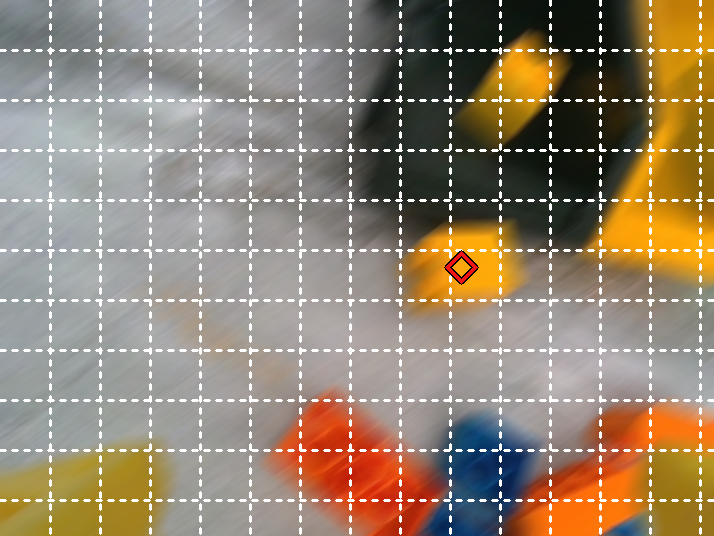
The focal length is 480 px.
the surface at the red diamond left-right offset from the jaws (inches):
1.1 to the right
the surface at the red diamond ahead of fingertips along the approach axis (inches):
5.1
